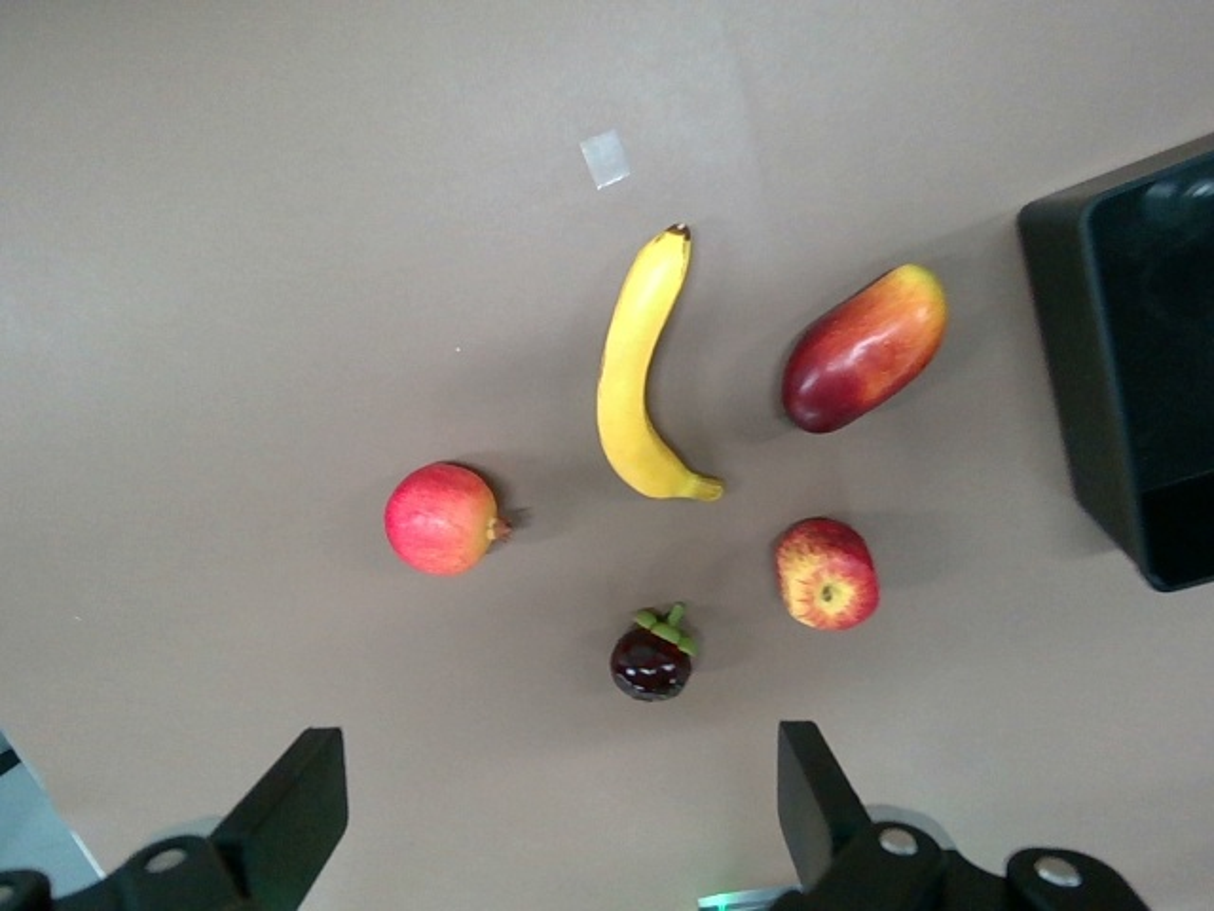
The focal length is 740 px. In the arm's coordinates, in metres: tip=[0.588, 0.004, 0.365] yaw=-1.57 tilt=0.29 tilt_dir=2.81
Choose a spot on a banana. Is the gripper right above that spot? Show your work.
Banana: at (638, 454)
Where the gripper would land: (645, 372)
Offset right in the image ≈ -0.005 m
Offset up in the image ≈ -0.056 m
Image right, in the arm's axes = (cos(yaw), sin(yaw)) = (cos(-1.57), sin(-1.57)) = (0.001, -1.000)
Image up, in the arm's axes = (-sin(yaw), cos(yaw)) = (1.000, 0.001)
Move = offset right · image right + offset up · image up = -0.005 · (0.001, -1.000) + (-0.056) · (1.000, 0.001) = (-0.056, 0.005) m
Goal = tip + move = (0.588, 0.004) + (-0.056, 0.005) = (0.532, 0.009) m
Length of the move = √((-0.056)² + 0.005²) = 0.056 m
Lined up (within 0.02 m)? 0.056 ≥ 0.02, so no
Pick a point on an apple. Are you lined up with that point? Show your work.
Apple: at (824, 560)
Where the gripper would land: (645, 372)
Offset right in the image ≈ 0.119 m
Offset up in the image ≈ -0.118 m
Image right, in the arm's axes = (cos(yaw), sin(yaw)) = (cos(-1.57), sin(-1.57)) = (0.001, -1.000)
Image up, in the arm's axes = (-sin(yaw), cos(yaw)) = (1.000, 0.001)
Move = offset right · image right + offset up · image up = 0.119 · (0.001, -1.000) + (-0.118) · (1.000, 0.001) = (-0.118, -0.119) m
Goal = tip + move = (0.588, 0.004) + (-0.118, -0.119) = (0.470, -0.115) m
Length of the move = √((-0.118)² + (-0.119)²) = 0.168 m
Lined up (within 0.02 m)? 0.168 ≥ 0.02, so no
